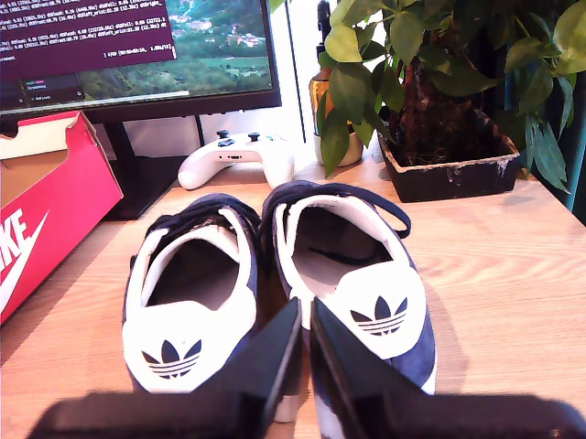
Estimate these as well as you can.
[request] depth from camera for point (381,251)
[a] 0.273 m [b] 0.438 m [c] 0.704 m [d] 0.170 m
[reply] [a]
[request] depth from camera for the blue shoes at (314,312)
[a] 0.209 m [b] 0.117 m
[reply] [b]
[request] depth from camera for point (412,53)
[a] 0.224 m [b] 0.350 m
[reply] [b]
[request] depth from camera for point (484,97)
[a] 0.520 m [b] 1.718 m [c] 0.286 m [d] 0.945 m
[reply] [a]
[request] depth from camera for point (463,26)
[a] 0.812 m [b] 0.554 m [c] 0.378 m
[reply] [c]
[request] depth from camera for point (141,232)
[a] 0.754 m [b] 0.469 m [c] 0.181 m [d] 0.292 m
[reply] [b]
